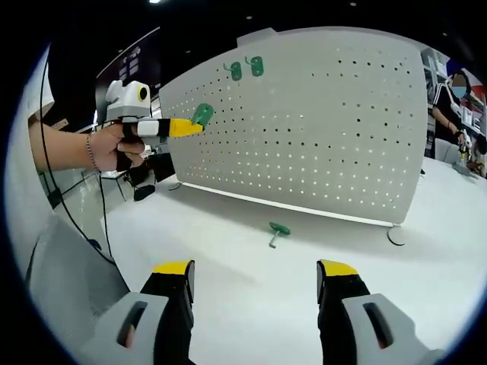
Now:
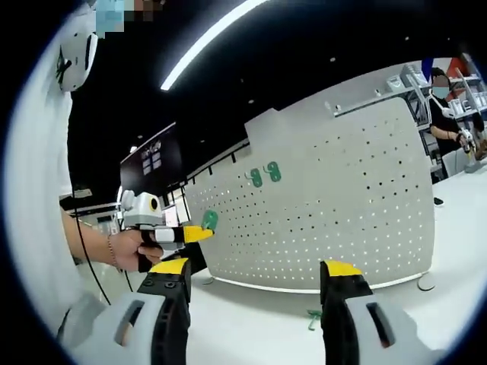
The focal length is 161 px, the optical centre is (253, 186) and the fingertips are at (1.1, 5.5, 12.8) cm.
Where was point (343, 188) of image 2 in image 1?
[330, 108]
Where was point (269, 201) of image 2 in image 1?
[247, 101]
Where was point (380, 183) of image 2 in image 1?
[372, 122]
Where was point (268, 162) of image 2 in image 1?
[252, 56]
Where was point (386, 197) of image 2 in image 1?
[374, 138]
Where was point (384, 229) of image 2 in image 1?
[365, 168]
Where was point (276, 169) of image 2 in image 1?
[260, 63]
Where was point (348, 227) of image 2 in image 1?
[328, 154]
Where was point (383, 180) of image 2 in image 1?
[376, 120]
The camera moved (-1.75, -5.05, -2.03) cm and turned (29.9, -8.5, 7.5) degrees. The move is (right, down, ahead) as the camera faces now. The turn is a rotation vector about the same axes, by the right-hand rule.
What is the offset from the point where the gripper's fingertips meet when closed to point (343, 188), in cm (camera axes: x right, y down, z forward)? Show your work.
Same point in image 1: (330, 108)
Lens distortion: too large to triangulate
Depth ≈ 26.9 cm
Right of the camera ≈ 16.9 cm
Down from the camera ≈ 0.3 cm
Offset = (right, down, depth) − fingertips = (16.9, 0.3, 26.9) − (1.1, 5.5, 12.8) = (15.8, -5.2, 14.1) cm
Would the fingertips close on that exact spot? no
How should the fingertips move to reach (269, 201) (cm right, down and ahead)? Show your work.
Same point in image 1: (247, 101)
Lens distortion: too large to triangulate
Depth ≈ 36.8 cm
Right of the camera ≈ 3.8 cm
Down from the camera ≈ 3.5 cm
Offset = (right, down, depth) − fingertips = (3.8, 3.5, 36.8) − (1.1, 5.5, 12.8) = (2.7, -2.0, 24.0) cm
Would the fingertips close on that exact spot? no
